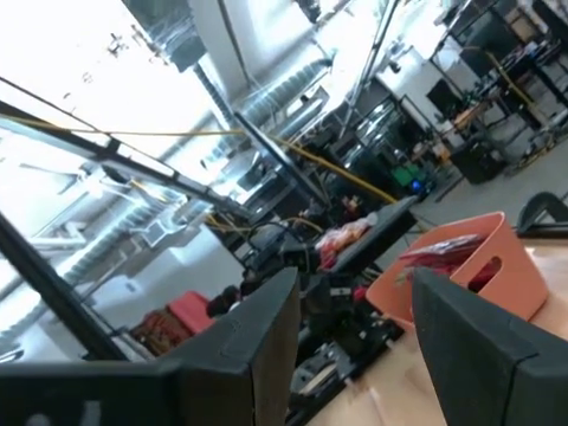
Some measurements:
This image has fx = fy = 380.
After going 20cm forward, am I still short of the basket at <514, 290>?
Yep.
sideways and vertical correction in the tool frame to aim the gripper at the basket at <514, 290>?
Shift 22.6cm to the right and 19.8cm down.
